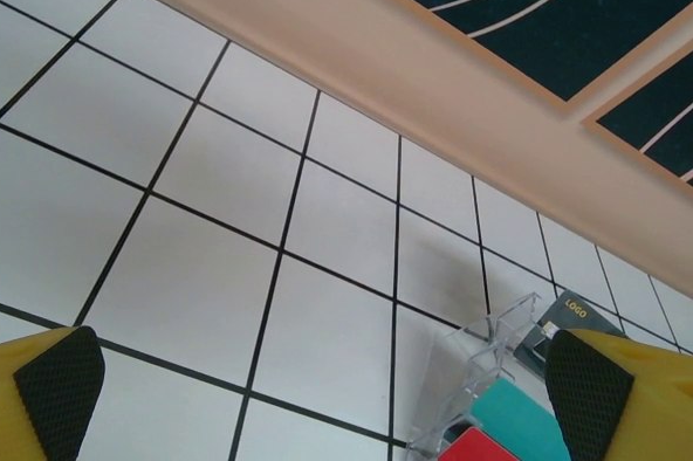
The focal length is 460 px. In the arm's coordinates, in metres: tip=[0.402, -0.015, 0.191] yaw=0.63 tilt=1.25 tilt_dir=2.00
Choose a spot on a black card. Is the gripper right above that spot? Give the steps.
Black card: at (577, 311)
Spot straight below the gripper: below the picture
Offset right in the picture ≈ 0.224 m
Offset up in the picture ≈ 0.093 m
Picture right, in the arm's axes = (cos(yaw), sin(yaw)) = (cos(0.63), sin(0.63)) = (0.808, 0.589)
Picture up, in the arm's axes = (-sin(yaw), cos(yaw)) = (-0.589, 0.808)
Move = offset right × picture right + offset up × picture up = 0.224 × (0.808, 0.589) + 0.093 × (-0.589, 0.808) = (0.126, 0.207) m
Goal = tip + move = (0.402, -0.015) + (0.126, 0.207) = (0.528, 0.192) m
Distance to move = √(0.126² + 0.207²) = 0.242 m
Lined up (within 0.02 m)? 0.242 ≥ 0.02, so no
